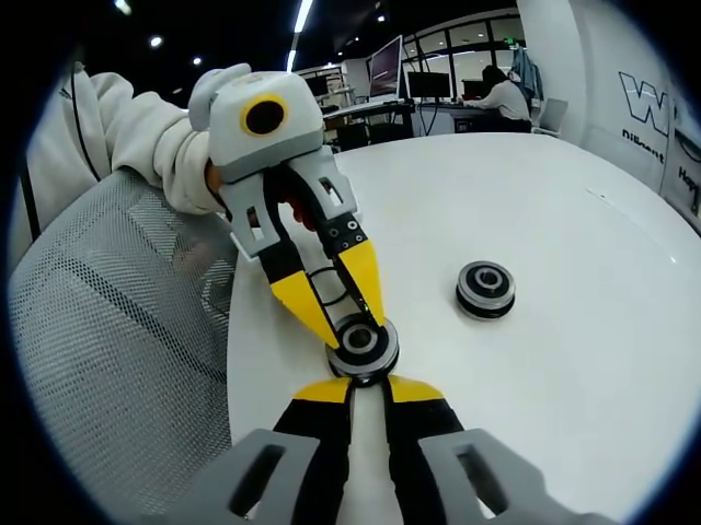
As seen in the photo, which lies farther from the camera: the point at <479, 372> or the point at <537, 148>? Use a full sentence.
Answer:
Seen from the camera, of the point at <479, 372> and the point at <537, 148> the further one is the point at <537, 148>.
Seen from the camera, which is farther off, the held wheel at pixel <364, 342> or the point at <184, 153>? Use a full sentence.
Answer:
Ranking the held wheel at pixel <364, 342> and the point at <184, 153> by depth, the farther comes out as the point at <184, 153>.
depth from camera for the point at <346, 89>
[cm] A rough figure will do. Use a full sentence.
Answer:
The distance between the lens and the point at <346, 89> is 313 centimetres.
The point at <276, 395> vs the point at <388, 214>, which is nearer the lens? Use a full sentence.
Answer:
Weighing the point at <276, 395> against the point at <388, 214> for camera distance, the nearer is the point at <276, 395>.
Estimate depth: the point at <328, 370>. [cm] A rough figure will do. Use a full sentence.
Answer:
Measured from the camera, the point at <328, 370> is 13 centimetres away.
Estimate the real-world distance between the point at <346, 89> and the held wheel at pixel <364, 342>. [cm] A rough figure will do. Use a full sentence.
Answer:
As the crow flies, the point at <346, 89> to the held wheel at pixel <364, 342> is 437 centimetres.
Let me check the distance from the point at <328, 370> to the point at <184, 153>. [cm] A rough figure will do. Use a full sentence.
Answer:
The point at <328, 370> and the point at <184, 153> sit about 24 centimetres from each other.
